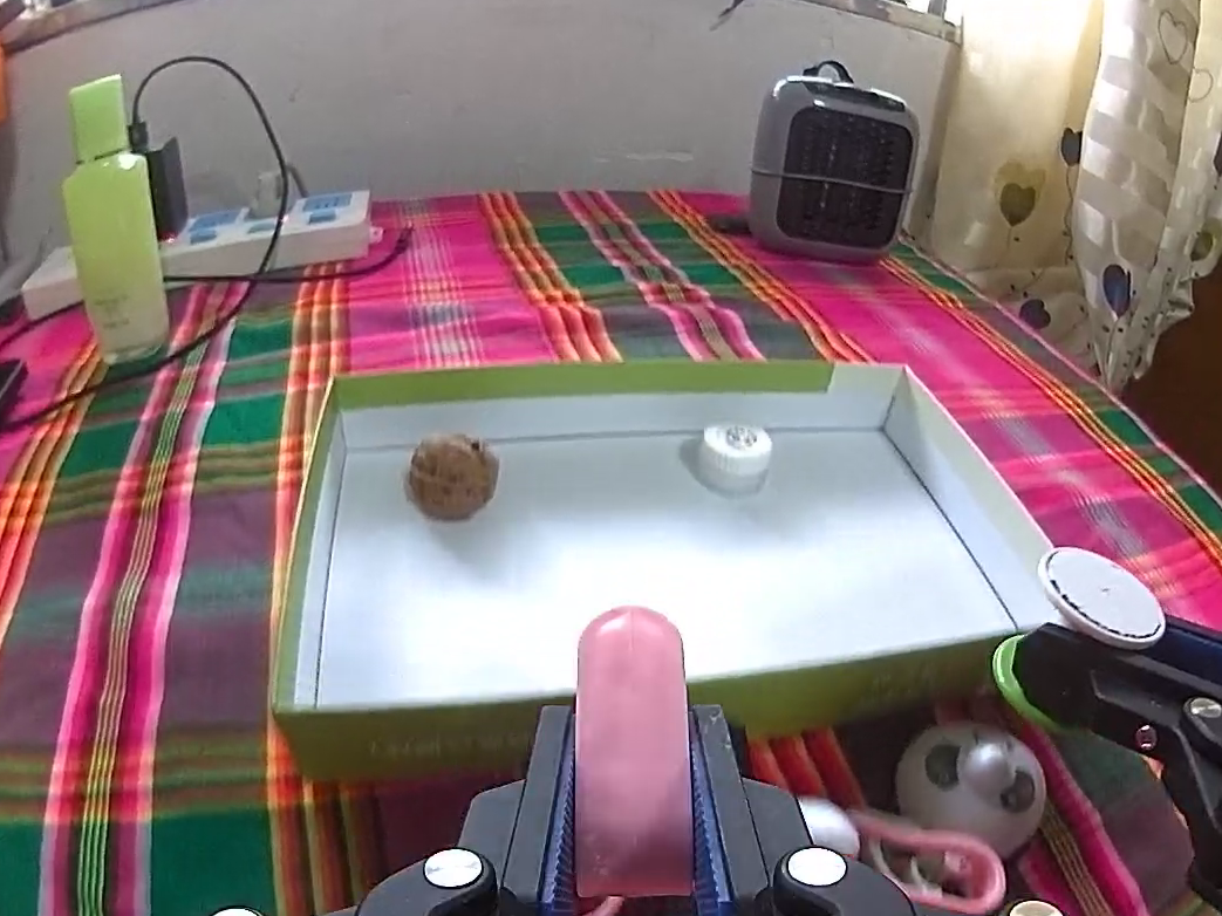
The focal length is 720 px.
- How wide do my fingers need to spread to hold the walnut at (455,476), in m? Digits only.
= 0.031
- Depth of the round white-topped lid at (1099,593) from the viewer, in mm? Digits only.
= 133
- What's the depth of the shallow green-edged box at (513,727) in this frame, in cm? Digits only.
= 16.6
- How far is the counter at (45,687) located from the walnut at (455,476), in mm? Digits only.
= 161
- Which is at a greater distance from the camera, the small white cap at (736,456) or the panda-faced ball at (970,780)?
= small white cap
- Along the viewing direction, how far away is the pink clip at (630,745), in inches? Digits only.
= 4.2
